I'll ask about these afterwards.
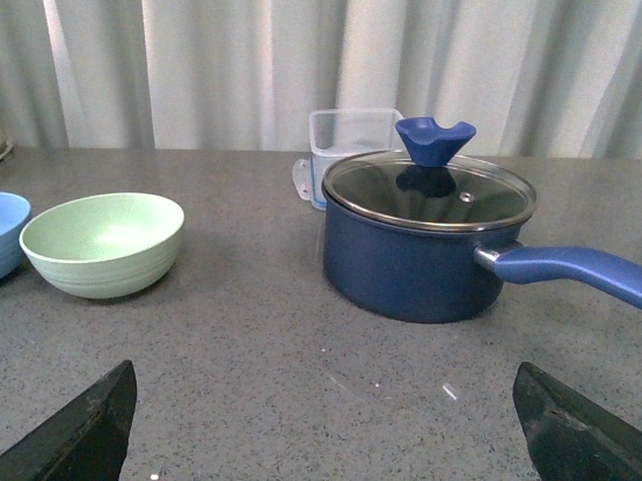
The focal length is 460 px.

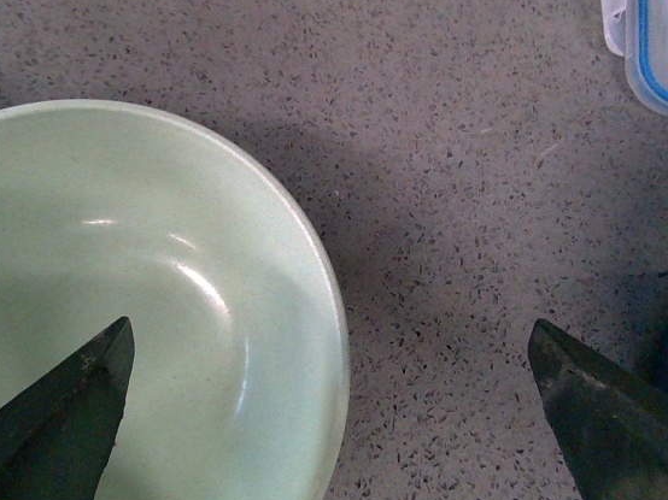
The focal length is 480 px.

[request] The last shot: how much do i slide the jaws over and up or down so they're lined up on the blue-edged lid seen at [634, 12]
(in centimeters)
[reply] right by 15 centimetres / up by 4 centimetres
